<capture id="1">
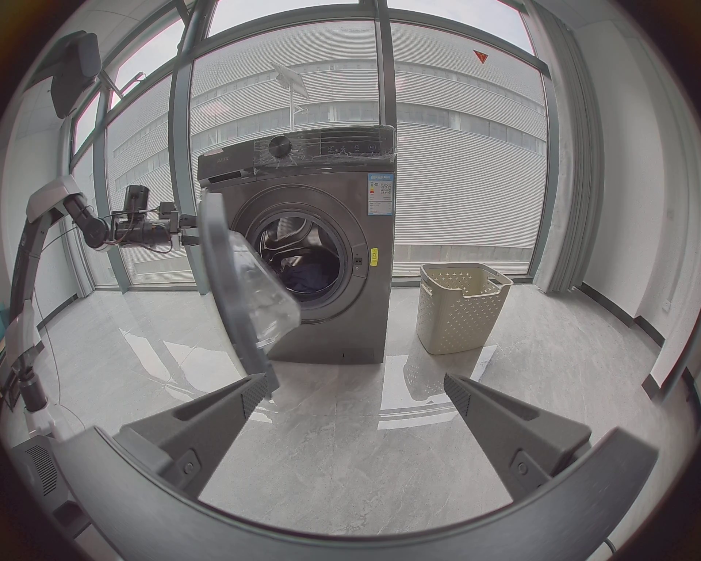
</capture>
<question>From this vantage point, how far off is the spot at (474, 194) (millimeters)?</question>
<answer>1148</answer>
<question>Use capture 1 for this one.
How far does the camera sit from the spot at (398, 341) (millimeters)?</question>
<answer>884</answer>
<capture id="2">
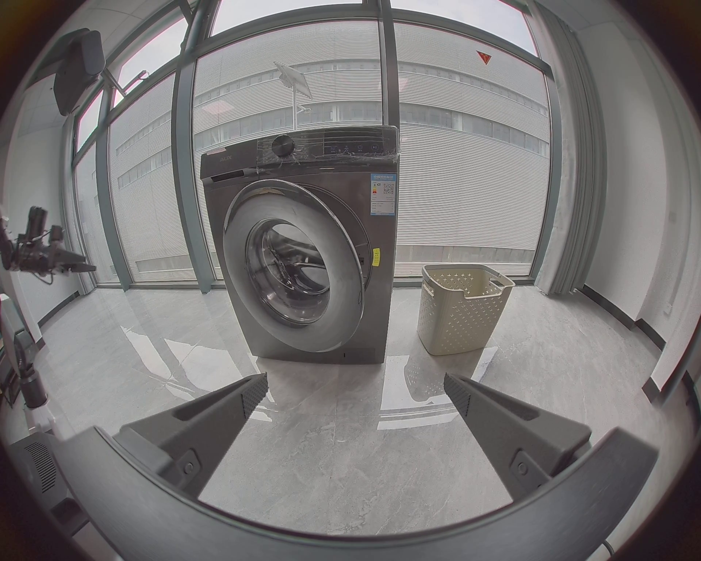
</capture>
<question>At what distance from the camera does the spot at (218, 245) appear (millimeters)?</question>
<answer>550</answer>
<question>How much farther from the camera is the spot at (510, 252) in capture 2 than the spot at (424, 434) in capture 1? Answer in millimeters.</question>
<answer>858</answer>
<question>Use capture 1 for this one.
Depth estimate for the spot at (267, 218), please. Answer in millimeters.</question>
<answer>506</answer>
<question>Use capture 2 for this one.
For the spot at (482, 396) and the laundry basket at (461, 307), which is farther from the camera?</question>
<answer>laundry basket at (461, 307)</answer>
